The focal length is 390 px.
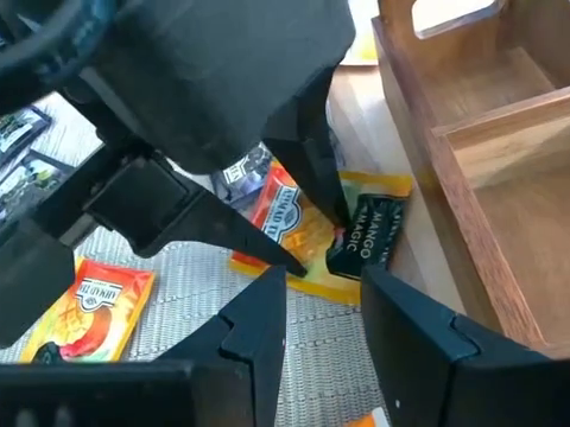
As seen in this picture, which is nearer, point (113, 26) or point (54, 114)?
point (113, 26)

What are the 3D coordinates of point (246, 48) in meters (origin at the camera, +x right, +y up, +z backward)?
(-0.007, 0.030, -0.071)

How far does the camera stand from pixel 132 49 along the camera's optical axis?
6.4 centimetres

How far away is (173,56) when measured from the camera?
0.215 feet

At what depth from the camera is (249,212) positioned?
206 mm

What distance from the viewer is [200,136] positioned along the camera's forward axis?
0.07 metres

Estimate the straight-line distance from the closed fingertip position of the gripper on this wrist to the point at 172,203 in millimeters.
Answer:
61

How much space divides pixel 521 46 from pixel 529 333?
0.526 feet

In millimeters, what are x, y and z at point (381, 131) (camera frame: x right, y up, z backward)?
(52, 44, -206)

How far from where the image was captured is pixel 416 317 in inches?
2.83

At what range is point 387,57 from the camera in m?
0.17

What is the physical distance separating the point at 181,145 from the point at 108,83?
1.7 cm

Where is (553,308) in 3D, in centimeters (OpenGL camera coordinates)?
(9.6, -3.4, -13.3)

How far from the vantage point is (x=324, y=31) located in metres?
0.08

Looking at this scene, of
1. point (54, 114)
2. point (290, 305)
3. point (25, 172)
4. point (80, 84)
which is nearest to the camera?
point (80, 84)

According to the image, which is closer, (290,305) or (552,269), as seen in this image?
(552,269)

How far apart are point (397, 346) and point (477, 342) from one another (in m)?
0.02

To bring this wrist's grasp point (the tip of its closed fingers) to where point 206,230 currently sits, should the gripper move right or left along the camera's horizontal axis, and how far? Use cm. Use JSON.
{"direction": "left", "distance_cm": 4.1}

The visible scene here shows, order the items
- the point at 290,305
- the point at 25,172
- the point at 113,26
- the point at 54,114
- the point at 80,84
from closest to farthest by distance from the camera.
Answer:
the point at 113,26 → the point at 80,84 → the point at 290,305 → the point at 25,172 → the point at 54,114

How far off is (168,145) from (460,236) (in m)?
0.09

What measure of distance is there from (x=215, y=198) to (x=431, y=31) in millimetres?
136

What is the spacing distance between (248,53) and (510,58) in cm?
17.8

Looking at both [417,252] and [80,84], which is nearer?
[80,84]

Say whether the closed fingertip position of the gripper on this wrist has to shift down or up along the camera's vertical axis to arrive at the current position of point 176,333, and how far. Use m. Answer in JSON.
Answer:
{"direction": "down", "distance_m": 0.038}

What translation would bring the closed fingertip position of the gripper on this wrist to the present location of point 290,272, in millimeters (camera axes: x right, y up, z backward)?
(-10, -8, -65)

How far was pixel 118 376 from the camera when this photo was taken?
3.4 cm

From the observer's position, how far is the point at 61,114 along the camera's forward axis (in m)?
0.35
